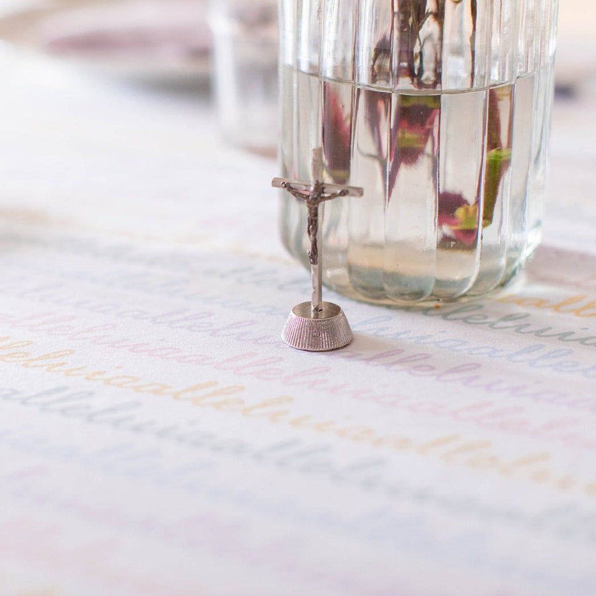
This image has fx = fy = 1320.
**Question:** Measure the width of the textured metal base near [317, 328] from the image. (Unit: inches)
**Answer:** 0.7 inches

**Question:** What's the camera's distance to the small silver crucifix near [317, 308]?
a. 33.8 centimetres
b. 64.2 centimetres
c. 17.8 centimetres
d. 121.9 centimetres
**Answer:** a.

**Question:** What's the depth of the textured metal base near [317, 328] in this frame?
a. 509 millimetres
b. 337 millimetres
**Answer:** b.

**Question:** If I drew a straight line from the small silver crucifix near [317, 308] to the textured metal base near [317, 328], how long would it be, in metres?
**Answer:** 0.005 metres

